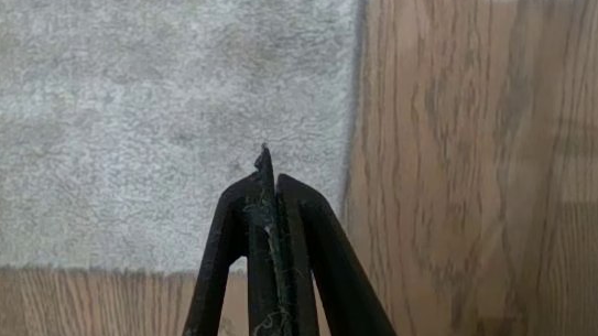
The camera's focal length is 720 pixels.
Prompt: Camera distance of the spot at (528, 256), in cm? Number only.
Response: 52.4

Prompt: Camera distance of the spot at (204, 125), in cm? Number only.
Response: 44.8

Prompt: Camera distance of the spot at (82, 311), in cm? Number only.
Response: 50.4

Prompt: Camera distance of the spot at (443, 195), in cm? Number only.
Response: 50.3

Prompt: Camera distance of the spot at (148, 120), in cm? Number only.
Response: 44.6

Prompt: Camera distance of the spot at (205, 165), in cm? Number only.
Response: 45.4

